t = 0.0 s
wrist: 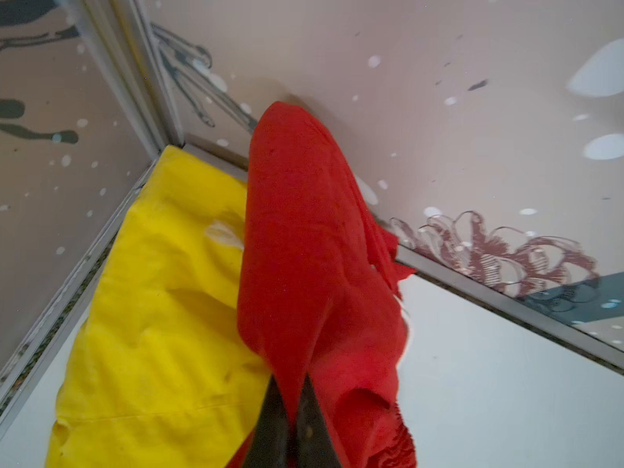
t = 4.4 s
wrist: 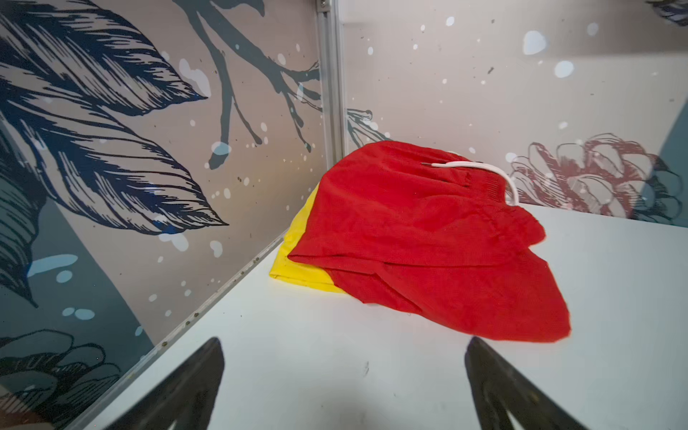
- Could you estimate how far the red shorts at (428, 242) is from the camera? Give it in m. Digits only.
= 0.248
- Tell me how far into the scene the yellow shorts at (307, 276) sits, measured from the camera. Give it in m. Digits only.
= 0.292
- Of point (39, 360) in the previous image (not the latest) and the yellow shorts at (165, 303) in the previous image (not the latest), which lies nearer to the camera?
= yellow shorts at (165, 303) in the previous image (not the latest)
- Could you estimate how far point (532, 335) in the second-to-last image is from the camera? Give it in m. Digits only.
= 0.379
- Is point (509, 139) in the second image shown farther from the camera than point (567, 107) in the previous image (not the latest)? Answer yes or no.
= Yes
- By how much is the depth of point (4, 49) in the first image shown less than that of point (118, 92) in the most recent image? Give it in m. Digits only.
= 0.065
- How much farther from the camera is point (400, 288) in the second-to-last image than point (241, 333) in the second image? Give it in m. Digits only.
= 0.104
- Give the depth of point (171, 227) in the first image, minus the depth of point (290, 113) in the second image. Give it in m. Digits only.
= -0.186
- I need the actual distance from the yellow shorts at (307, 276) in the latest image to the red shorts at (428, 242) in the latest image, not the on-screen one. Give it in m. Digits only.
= 0.145
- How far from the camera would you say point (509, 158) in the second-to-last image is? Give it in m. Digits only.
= 0.238
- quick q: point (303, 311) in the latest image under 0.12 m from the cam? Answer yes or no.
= No
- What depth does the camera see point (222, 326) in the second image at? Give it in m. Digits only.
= 0.259
